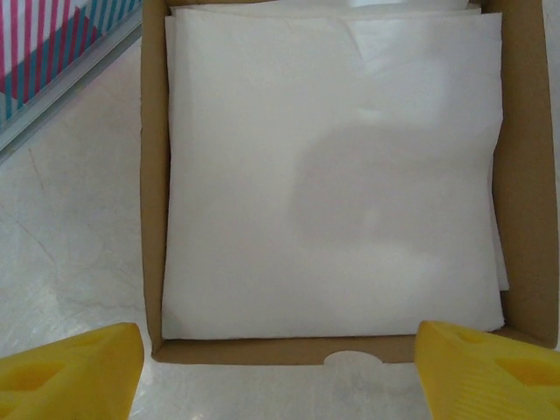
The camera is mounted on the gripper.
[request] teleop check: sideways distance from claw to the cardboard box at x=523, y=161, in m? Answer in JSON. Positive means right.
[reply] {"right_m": 0.142}
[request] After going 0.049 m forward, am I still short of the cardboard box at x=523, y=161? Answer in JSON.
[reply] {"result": true}
